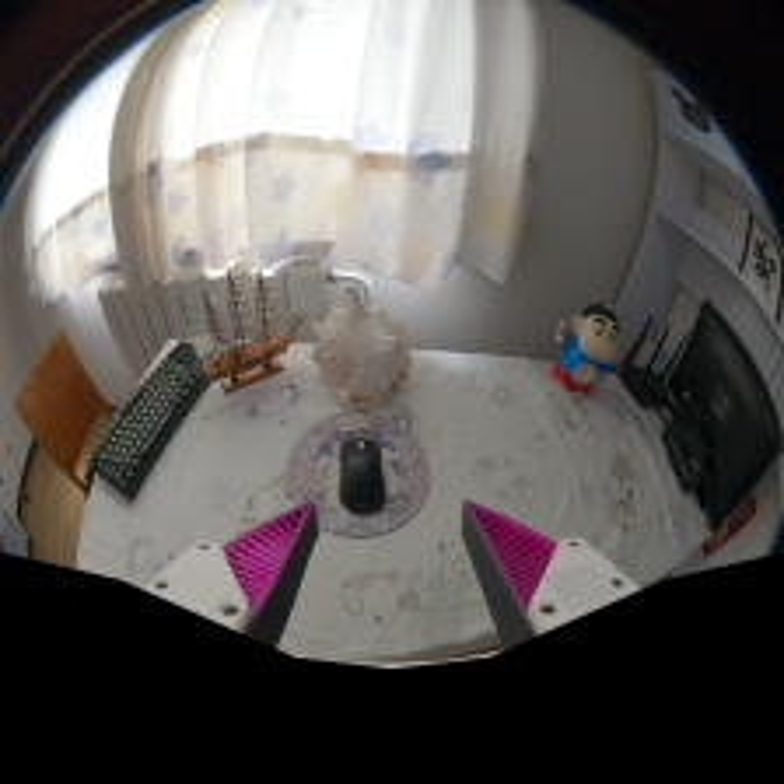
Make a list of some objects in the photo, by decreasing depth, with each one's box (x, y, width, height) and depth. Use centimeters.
- white radiator: [98, 259, 273, 119]; 72.2 cm
- cartoon boy figurine: [553, 304, 67, 88]; 55.1 cm
- wooden model ship: [203, 270, 101, 122]; 51.1 cm
- large white seashell: [312, 287, 98, 123]; 51.1 cm
- round purple mouse pad: [287, 413, 143, 126]; 46.4 cm
- black computer mouse: [340, 438, 45, 76]; 42.3 cm

